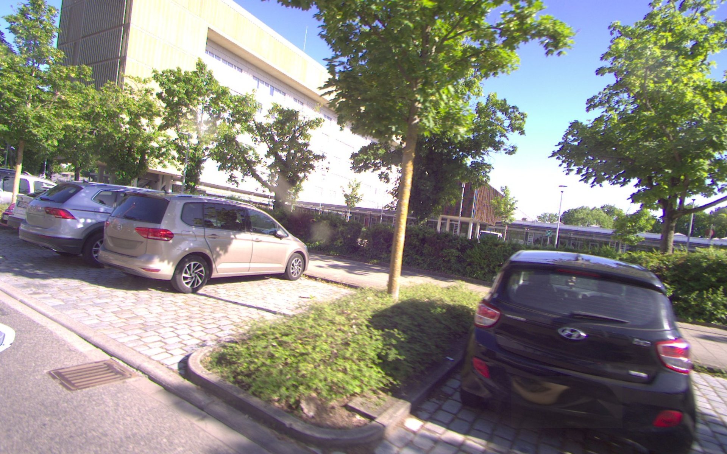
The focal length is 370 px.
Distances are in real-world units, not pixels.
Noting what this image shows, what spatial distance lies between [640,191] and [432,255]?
715cm

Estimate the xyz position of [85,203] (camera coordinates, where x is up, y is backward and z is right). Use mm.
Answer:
(622, -7250, -5435)

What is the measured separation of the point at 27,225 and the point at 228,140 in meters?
9.51

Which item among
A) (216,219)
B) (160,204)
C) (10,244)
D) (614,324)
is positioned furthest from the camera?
(10,244)

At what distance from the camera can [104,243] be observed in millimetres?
6375

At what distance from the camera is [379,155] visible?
13861 mm

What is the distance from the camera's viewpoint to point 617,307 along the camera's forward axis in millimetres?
2891

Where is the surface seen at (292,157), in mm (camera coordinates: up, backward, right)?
(3289, -16113, -3131)

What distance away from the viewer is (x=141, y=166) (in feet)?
87.7

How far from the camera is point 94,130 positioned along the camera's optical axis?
2396 cm

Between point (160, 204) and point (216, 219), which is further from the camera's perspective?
point (216, 219)

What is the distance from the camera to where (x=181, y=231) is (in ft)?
20.1

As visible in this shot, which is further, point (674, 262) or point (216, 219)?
point (674, 262)

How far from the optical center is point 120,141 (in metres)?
23.0

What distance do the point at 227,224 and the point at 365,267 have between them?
17.5 ft

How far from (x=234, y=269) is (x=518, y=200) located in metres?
26.3

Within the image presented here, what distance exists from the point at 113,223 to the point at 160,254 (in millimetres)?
1026

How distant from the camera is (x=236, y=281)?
25.7 feet

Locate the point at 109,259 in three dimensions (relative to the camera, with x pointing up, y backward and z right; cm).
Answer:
(-35, -600, -411)

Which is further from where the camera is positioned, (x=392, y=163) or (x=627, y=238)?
(x=627, y=238)

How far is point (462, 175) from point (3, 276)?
43.1ft

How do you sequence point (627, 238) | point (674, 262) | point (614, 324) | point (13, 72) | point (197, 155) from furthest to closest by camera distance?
1. point (627, 238)
2. point (197, 155)
3. point (13, 72)
4. point (674, 262)
5. point (614, 324)

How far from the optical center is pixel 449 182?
532 inches
